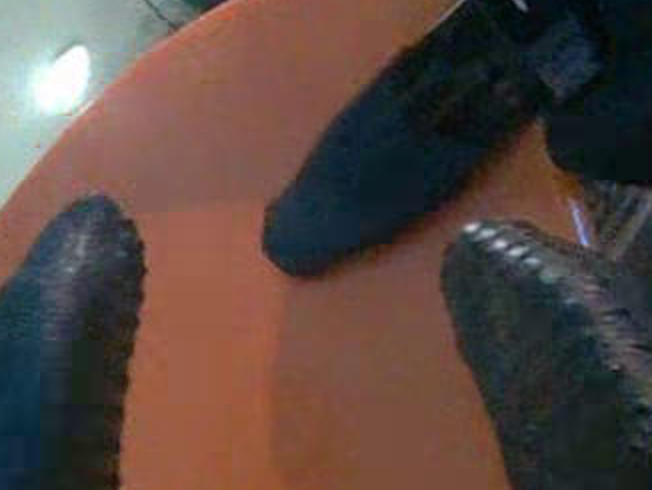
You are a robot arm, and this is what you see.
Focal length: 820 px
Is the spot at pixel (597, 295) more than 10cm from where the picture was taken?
nope
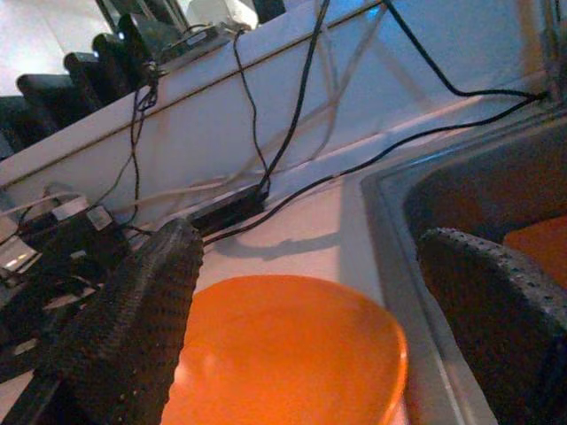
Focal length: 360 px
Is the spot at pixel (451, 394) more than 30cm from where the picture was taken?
nope
